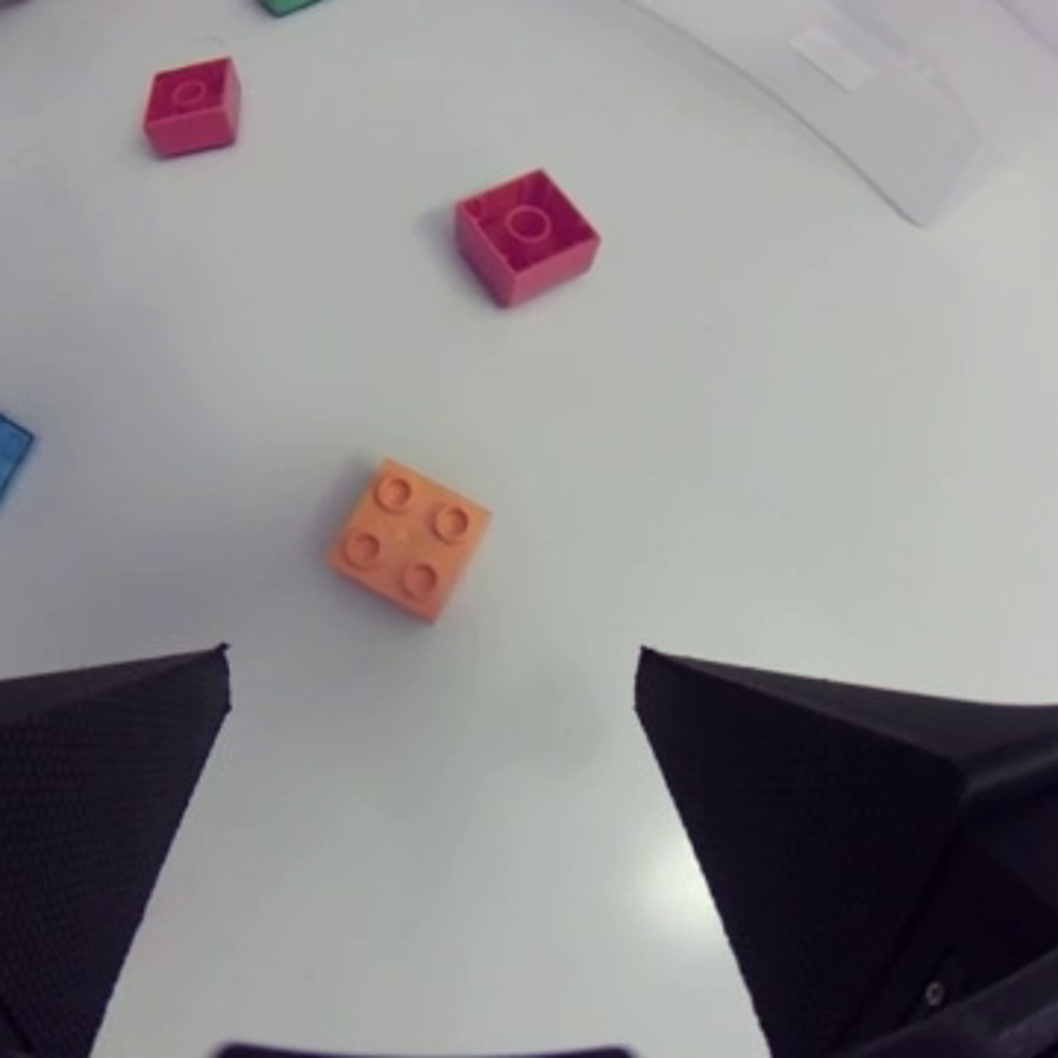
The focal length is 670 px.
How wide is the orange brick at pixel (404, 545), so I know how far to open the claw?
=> approximately 0.031 meters
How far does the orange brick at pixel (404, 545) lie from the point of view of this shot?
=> approximately 0.166 meters
